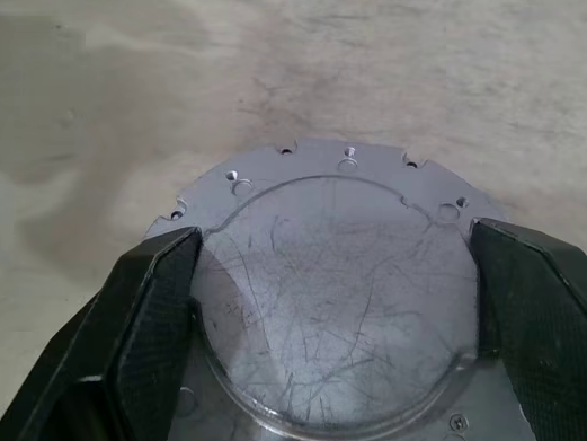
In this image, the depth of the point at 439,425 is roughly 8.2 cm.
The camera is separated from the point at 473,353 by 8.7 cm.
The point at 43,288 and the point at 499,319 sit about 13.1 cm from each other.
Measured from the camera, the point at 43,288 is 14.0 cm away.
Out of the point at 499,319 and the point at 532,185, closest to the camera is the point at 499,319.
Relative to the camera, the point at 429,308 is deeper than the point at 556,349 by 2.3 cm.
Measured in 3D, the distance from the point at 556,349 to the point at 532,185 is 8.7 cm.
